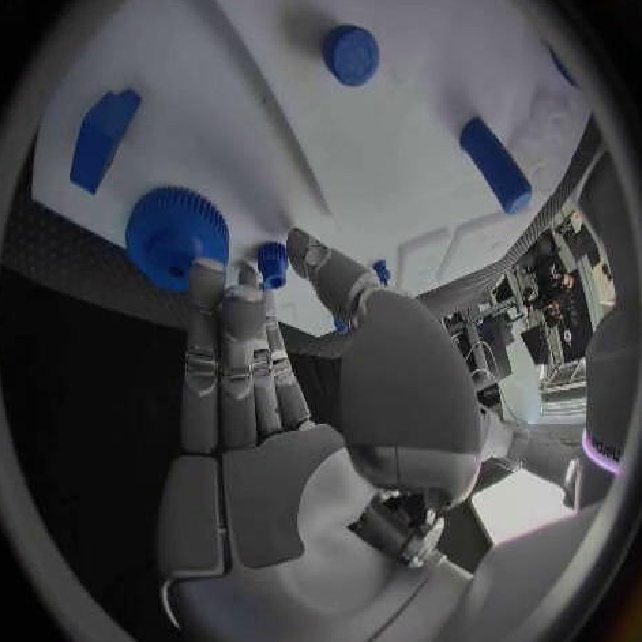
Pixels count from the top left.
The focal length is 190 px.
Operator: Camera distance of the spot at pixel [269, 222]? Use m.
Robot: That's 0.103 meters.
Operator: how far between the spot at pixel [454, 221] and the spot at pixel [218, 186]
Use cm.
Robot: My estimate is 18.3 centimeters.
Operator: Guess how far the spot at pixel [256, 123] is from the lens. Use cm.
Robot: About 5.5 centimeters from the camera.
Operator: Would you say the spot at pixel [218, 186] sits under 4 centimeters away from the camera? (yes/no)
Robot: No
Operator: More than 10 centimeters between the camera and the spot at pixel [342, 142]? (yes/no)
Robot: No
